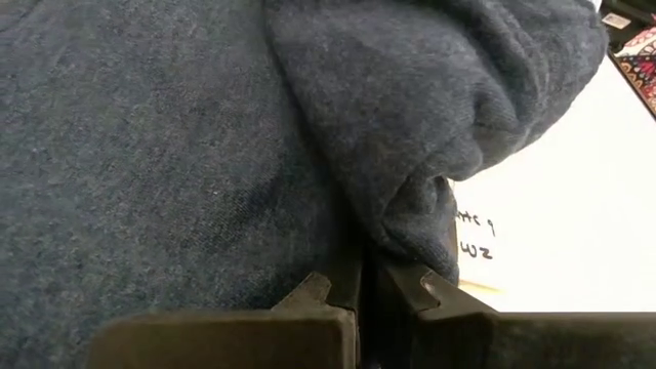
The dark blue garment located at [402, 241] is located 3.0 centimetres from the end effector's fingertips.
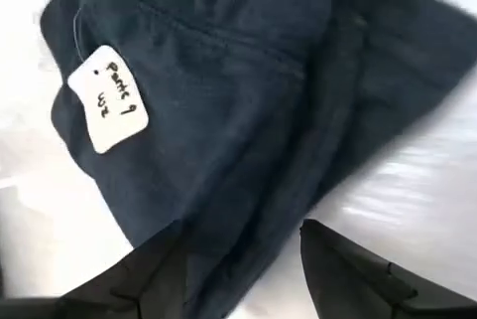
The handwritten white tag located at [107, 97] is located 10.6 centimetres from the end effector's fingertips.
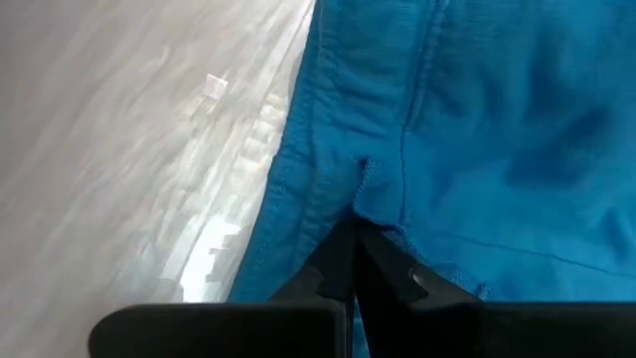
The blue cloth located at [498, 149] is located 6.9 centimetres from the end effector's fingertips.
